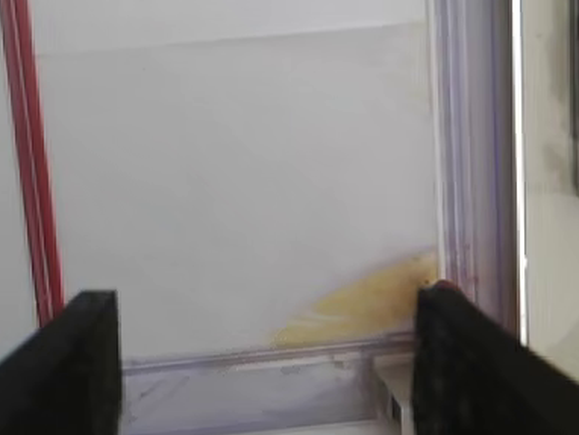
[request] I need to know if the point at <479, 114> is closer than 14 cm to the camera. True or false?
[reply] false
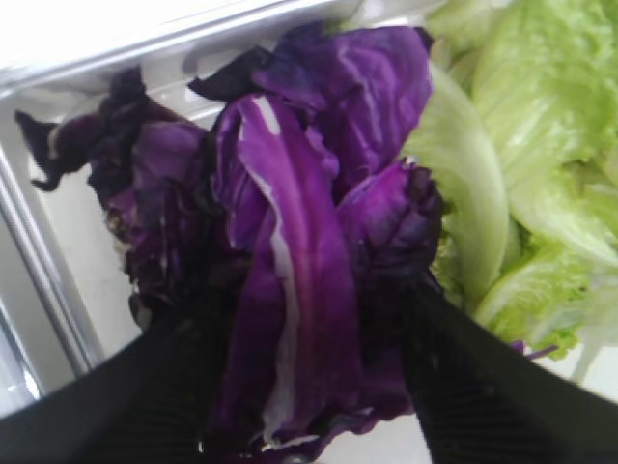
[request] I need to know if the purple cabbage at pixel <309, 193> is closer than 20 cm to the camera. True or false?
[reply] true
